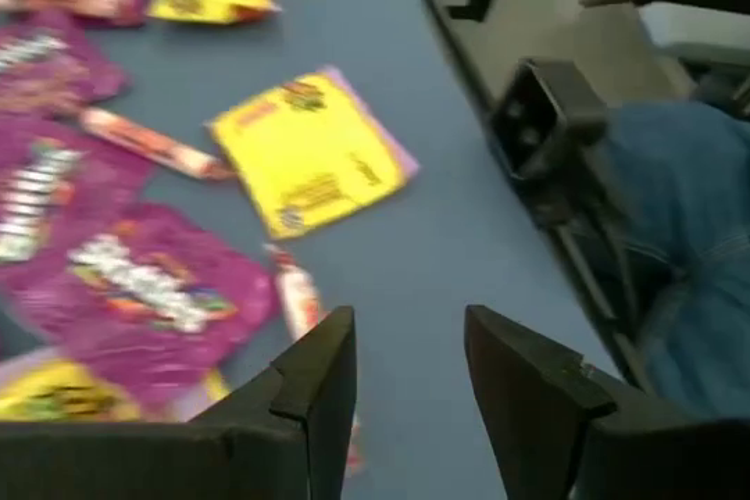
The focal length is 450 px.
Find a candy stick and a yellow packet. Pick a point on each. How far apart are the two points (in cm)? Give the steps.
Candy stick: pixel (107, 125), depth ≈ 20.7 cm
Yellow packet: pixel (321, 161), depth ≈ 21.5 cm
Gap across the image ≈ 10.0 cm
Depth gap = 21.5 - 20.7 = 0.8 cm
Straight-line distance = sqrt(gap across the image^2 + depth gap^2) = sqrt(10.0^2 + 0.8^2) = 10.0 cm
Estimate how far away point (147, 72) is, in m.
0.24
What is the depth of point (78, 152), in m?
0.20
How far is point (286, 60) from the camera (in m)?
0.26
